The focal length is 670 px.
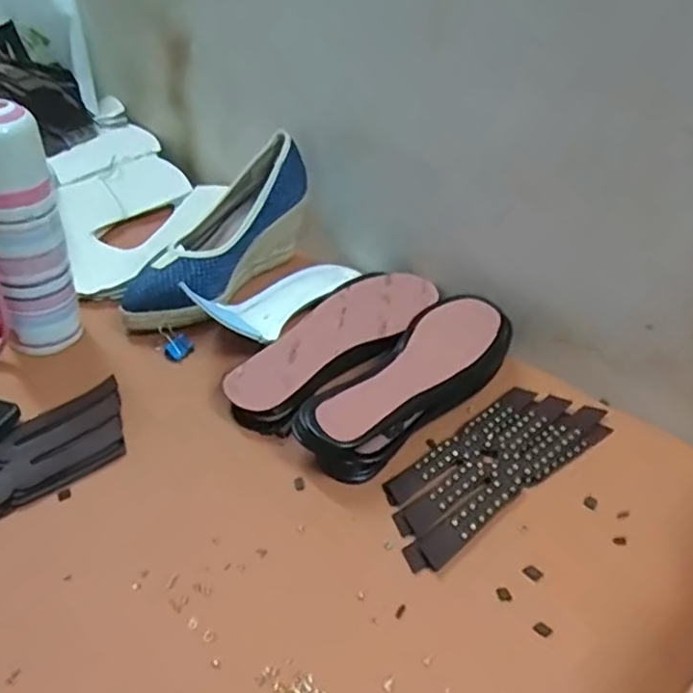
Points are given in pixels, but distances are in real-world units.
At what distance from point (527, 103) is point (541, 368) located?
0.753 ft

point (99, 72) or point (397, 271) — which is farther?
point (99, 72)

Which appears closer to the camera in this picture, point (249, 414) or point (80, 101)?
point (249, 414)

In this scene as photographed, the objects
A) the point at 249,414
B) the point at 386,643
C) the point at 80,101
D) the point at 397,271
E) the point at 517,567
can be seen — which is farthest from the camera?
the point at 80,101

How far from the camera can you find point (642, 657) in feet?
1.35

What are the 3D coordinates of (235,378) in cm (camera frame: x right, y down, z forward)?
(-9.2, 2.7, 54.2)

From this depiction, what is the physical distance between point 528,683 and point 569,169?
0.37m

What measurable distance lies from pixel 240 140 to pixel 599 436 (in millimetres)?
605

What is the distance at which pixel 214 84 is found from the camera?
0.83m

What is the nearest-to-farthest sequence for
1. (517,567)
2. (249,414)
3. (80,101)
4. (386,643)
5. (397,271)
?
(386,643)
(517,567)
(249,414)
(397,271)
(80,101)

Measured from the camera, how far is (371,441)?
0.49 meters

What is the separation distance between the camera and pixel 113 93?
0.85 metres

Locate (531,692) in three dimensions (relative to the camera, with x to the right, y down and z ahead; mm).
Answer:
(108, 203, 389)

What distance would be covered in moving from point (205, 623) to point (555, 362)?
1.264ft

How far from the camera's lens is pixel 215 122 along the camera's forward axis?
34.27 inches

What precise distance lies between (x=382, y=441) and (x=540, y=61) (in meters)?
0.30

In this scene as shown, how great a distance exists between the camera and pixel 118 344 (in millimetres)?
597

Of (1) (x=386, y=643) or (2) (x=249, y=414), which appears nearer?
(1) (x=386, y=643)

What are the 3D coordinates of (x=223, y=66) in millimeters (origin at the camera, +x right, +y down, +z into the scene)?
(-152, -342, 825)

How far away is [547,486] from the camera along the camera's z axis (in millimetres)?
509

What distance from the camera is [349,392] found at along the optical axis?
0.51 metres

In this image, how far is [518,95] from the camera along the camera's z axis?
531 mm

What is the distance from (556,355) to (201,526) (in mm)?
351
